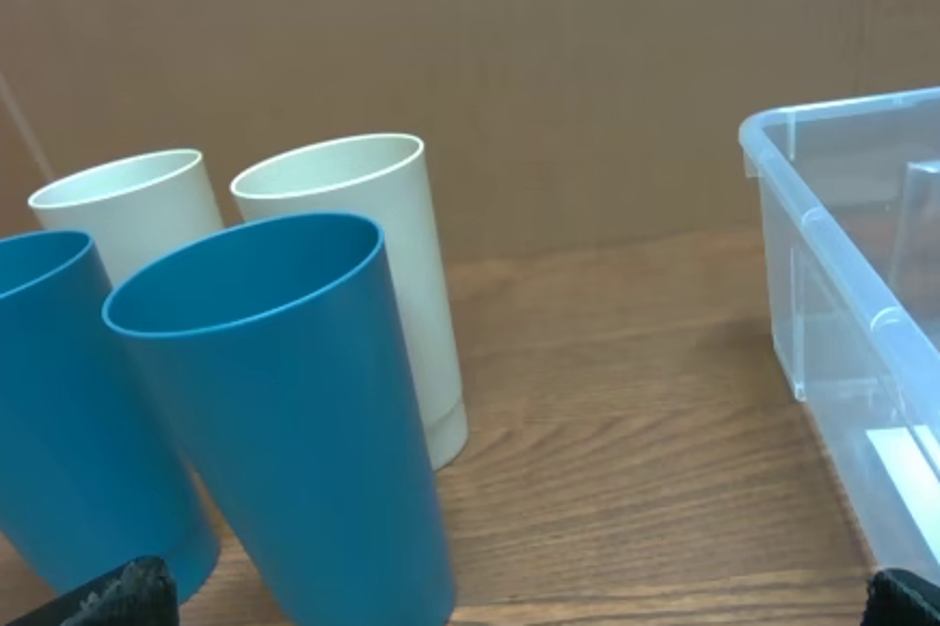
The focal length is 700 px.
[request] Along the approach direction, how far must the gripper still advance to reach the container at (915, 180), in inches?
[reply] 12.4in
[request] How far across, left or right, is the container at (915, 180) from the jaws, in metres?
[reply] right: 0.214m
